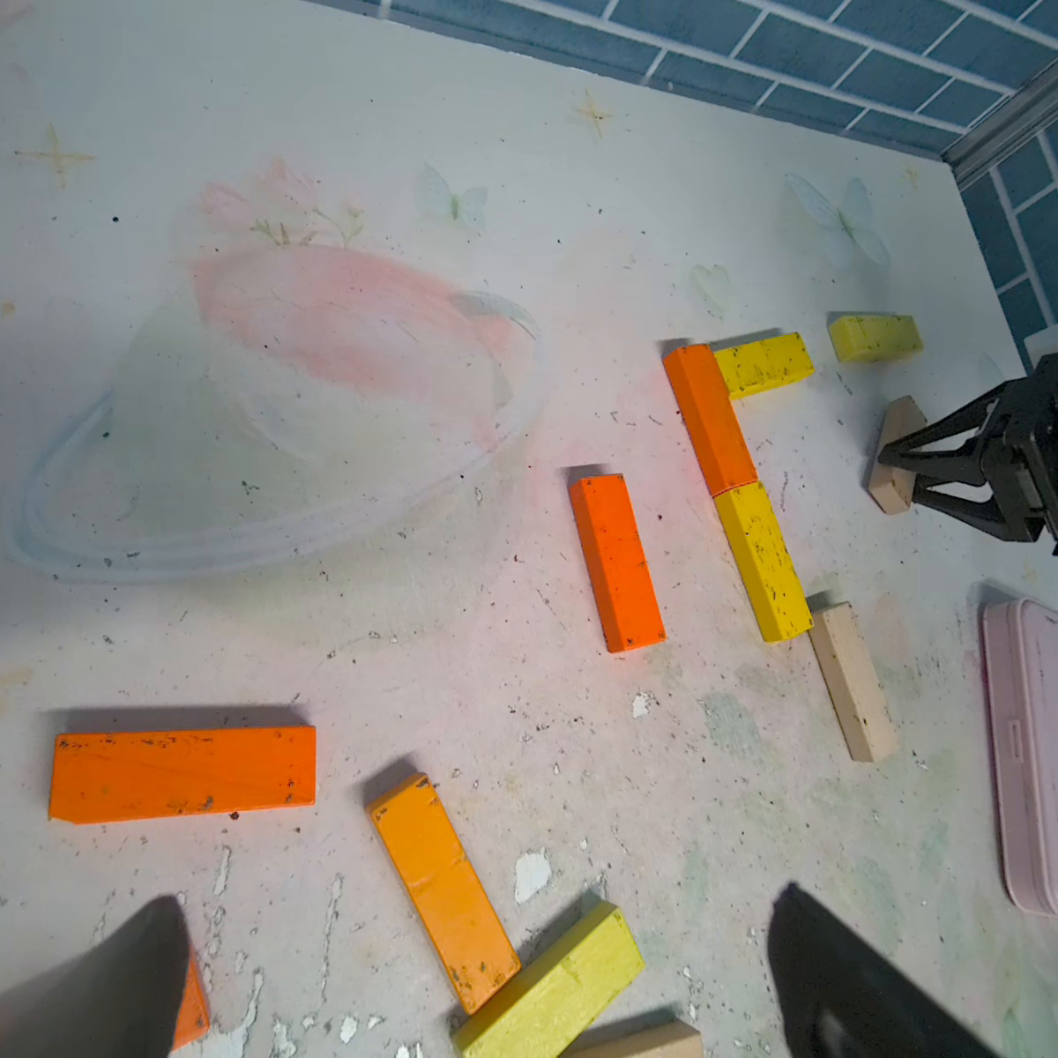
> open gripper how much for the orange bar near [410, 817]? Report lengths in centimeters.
About 2.7 centimeters
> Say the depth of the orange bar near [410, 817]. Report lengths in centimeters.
About 24.8 centimeters
